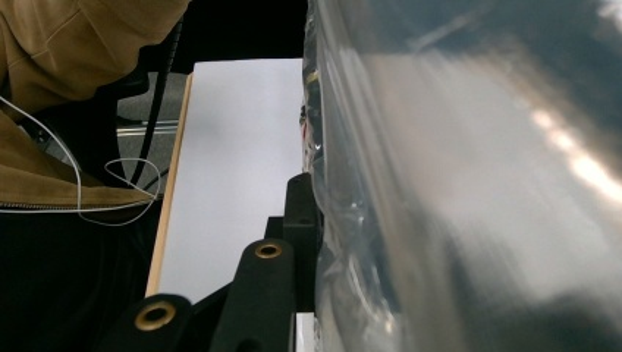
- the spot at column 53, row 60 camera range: 332 millimeters
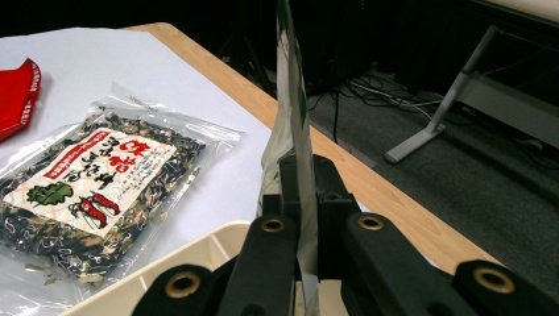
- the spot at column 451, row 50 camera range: 1634 millimeters
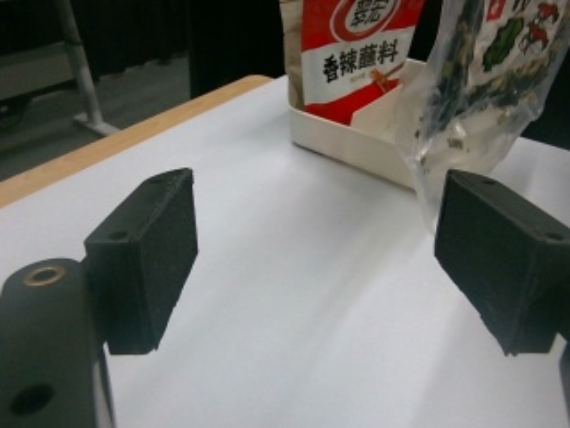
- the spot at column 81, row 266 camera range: 75 millimeters
